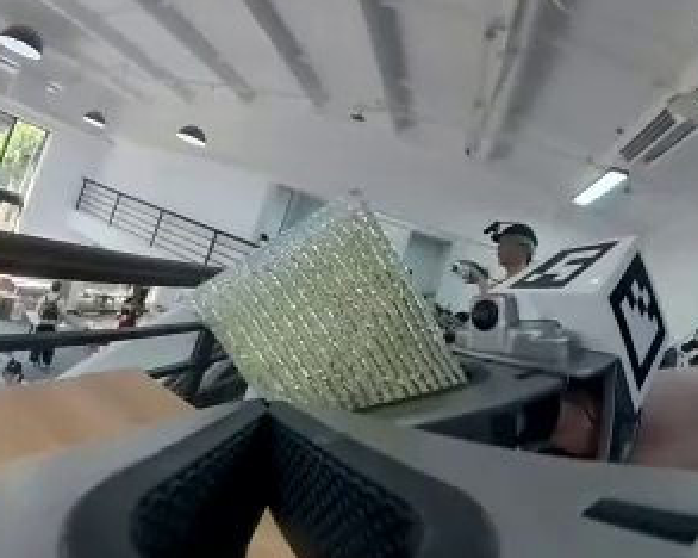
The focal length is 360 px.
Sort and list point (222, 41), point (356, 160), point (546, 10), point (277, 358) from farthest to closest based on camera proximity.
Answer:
point (356, 160) > point (222, 41) > point (546, 10) > point (277, 358)

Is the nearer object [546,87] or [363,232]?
[363,232]

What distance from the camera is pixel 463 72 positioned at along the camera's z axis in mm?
3843

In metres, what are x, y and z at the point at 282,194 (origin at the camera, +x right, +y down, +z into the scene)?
(-1.179, -1.529, 6.289)

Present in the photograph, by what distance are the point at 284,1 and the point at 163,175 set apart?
4.218 m

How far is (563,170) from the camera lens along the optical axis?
4.962 m

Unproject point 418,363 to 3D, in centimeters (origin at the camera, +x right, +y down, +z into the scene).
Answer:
(3.2, 3.9, 16.9)

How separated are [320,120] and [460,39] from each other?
3.216 m

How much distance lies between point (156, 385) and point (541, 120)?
4782 millimetres

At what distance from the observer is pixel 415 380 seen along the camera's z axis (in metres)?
0.169

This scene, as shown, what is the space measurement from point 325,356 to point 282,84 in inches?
256.44

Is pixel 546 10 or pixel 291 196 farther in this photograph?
pixel 291 196

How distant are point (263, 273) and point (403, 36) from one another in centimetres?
433.7

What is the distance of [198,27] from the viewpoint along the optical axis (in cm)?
424.9

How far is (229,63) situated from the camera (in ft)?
17.249

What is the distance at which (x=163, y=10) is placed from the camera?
3.690 meters

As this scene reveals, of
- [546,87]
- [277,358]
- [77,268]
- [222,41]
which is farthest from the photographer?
[222,41]

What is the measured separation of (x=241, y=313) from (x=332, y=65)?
5508 mm

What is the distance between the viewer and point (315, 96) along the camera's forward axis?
17.990ft

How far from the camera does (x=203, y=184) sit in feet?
20.418

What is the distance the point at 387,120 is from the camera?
5772 mm

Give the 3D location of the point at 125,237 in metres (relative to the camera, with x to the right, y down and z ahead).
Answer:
(-4.351, -0.749, 6.114)

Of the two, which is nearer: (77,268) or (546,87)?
(77,268)
